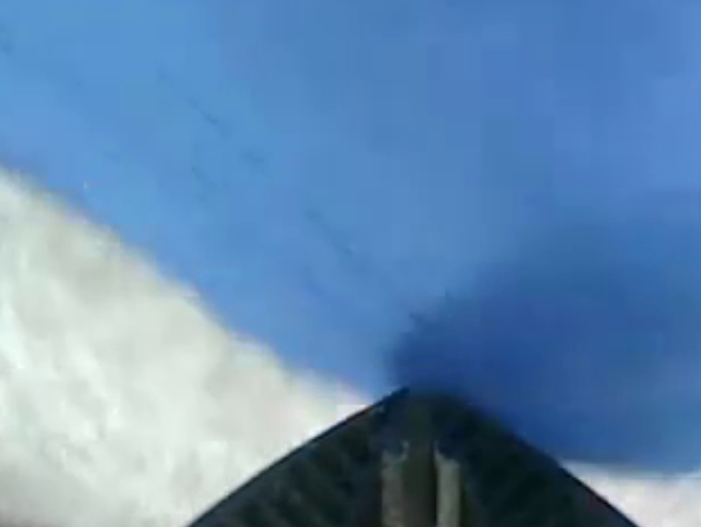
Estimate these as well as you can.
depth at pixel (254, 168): 0.12 m
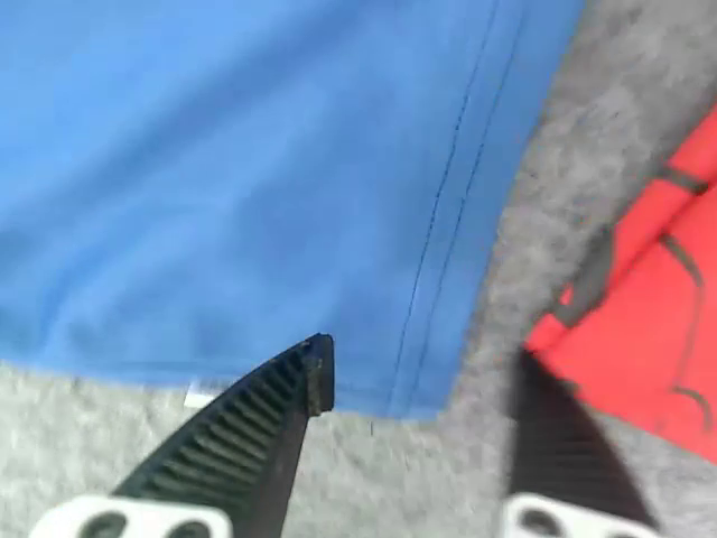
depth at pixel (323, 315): 0.17 m
